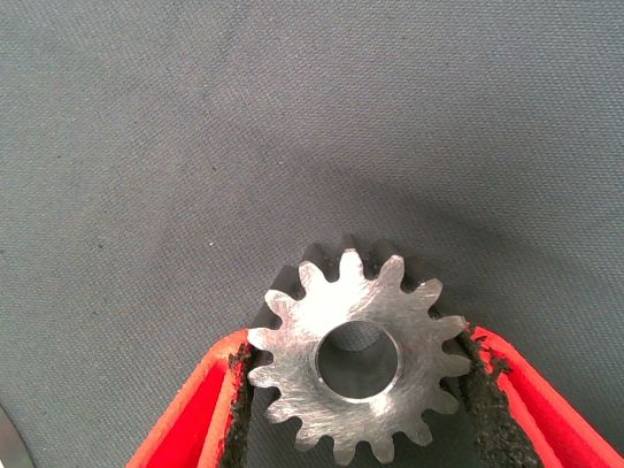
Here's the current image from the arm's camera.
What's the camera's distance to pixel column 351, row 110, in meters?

0.100 m

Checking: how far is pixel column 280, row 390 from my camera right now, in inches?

3.2 in

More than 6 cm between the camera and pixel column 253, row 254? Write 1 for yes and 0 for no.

1

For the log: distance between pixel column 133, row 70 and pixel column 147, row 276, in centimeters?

4.9 cm

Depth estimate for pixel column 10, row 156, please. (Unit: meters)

0.107 m

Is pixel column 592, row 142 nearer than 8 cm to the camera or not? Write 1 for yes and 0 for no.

0

